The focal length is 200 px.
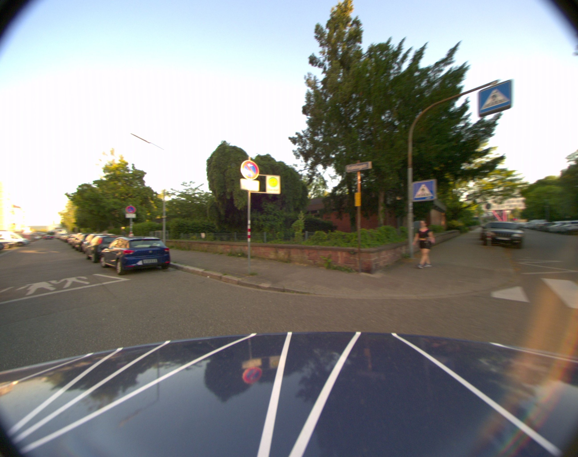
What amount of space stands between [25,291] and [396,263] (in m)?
12.6

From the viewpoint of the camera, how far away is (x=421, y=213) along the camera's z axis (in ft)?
49.3

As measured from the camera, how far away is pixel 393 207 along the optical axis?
14.8 meters

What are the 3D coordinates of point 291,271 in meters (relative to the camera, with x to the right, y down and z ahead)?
(0.05, 1.47, 7.36)

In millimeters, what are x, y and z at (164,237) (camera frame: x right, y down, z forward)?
(-12197, 612, 19630)

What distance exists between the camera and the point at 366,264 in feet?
20.1

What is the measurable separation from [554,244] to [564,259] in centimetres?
915

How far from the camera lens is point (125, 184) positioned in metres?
33.8

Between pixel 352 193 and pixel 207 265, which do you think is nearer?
pixel 207 265

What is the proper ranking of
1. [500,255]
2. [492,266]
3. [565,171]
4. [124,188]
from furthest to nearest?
[565,171], [124,188], [500,255], [492,266]

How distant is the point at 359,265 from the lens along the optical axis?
6162 millimetres

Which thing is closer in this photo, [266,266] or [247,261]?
[266,266]

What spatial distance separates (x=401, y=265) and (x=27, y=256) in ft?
88.4

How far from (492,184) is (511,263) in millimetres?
28186

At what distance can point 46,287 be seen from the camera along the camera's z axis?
22.0 feet

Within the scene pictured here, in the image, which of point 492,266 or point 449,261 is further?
point 449,261

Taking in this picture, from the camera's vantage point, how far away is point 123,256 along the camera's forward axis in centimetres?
737

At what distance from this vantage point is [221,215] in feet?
37.4

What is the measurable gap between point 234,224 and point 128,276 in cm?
611

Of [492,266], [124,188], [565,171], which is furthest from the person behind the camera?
[565,171]

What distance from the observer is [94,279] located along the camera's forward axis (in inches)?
301

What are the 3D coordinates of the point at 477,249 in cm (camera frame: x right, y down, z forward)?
(1154, 115, 1247)

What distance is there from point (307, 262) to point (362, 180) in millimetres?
8304
